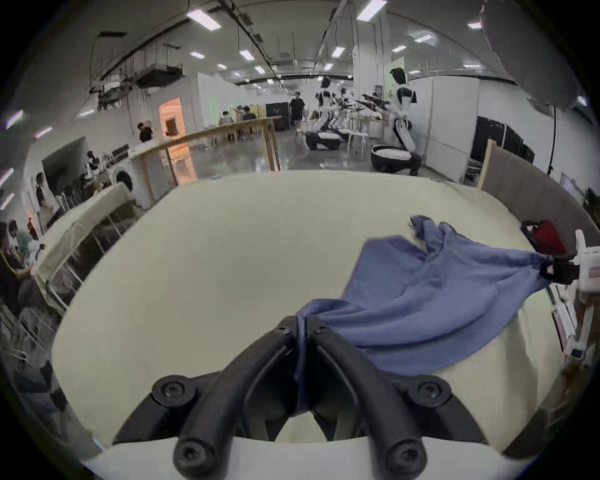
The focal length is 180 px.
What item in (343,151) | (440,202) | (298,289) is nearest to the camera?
(298,289)

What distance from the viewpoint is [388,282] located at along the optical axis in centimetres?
27.0

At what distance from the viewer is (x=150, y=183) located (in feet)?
5.386

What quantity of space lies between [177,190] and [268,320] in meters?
0.924

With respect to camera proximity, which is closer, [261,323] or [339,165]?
[261,323]

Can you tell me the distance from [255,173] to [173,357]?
854mm

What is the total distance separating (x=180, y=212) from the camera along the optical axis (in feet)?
1.940

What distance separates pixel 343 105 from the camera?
2.671 meters

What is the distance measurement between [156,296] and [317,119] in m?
3.744

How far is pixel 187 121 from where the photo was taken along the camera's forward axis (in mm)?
4583

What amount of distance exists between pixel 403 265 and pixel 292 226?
0.288m

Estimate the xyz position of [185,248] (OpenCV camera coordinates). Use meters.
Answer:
(-0.310, 0.022, 0.416)

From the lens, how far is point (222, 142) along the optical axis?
5.448m

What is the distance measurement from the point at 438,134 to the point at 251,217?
331.5cm

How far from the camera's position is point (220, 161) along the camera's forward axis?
3.561 metres

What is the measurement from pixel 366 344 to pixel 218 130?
176.0cm

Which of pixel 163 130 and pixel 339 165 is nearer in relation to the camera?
pixel 339 165

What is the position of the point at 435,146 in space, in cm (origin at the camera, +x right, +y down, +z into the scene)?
(229.8, -160.4, 217.7)

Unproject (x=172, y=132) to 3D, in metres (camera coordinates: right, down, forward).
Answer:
(-4.964, -4.222, 4.889)

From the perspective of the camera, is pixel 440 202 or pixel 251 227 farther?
pixel 440 202

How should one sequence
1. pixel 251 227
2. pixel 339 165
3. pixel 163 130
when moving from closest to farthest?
1. pixel 251 227
2. pixel 339 165
3. pixel 163 130

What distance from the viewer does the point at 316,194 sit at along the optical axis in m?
0.626

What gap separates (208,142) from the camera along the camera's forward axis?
520.9 centimetres
